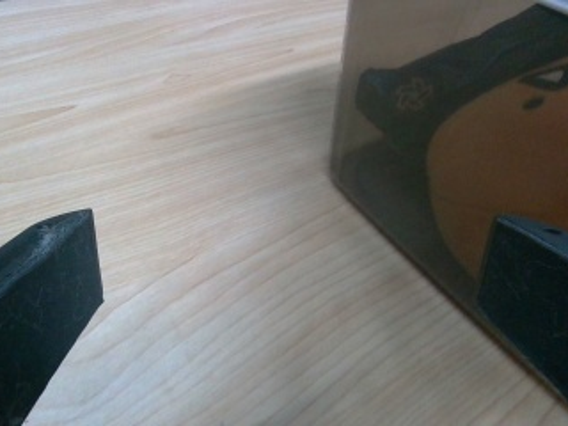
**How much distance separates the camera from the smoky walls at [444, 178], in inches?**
6.3

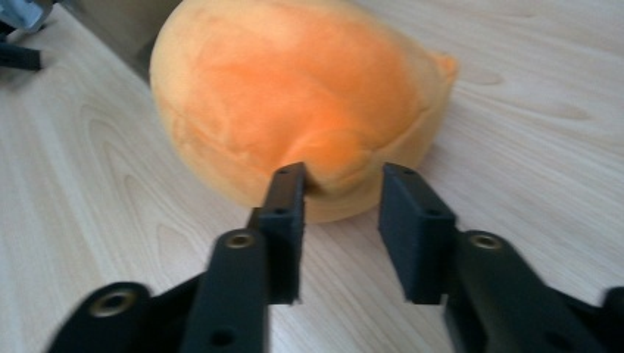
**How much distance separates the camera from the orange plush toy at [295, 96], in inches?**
5.1

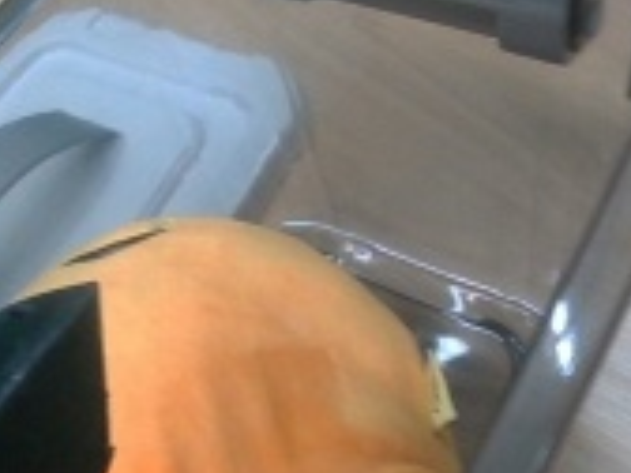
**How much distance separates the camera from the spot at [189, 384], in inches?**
5.8

